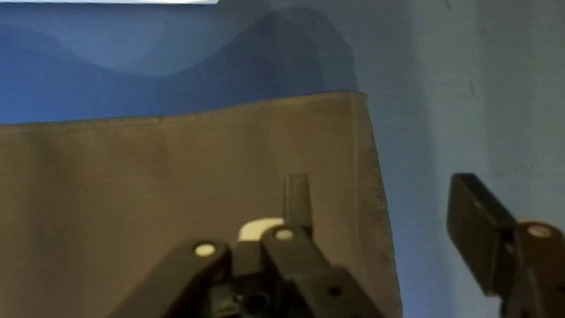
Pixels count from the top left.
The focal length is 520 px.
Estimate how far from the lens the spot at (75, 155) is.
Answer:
It's 0.444m away.
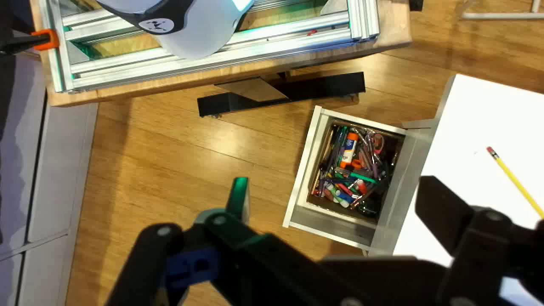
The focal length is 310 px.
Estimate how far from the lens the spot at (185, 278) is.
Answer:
It's 0.113m away.
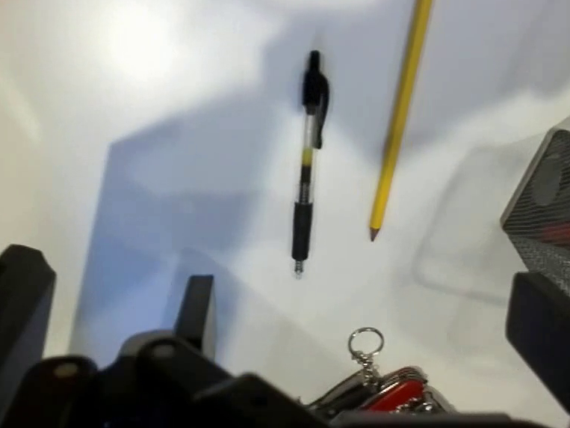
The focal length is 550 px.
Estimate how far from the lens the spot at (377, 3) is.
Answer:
It's 0.296m away.
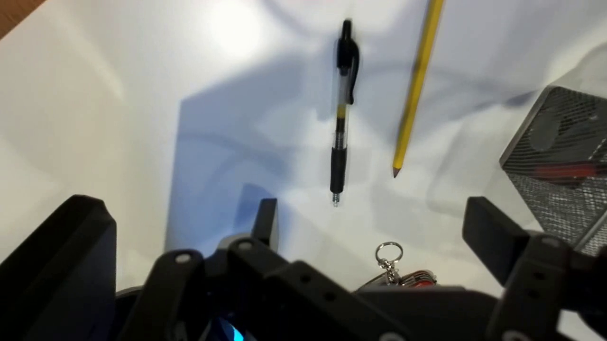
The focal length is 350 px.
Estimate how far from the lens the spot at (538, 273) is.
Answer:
It's 0.093m away.
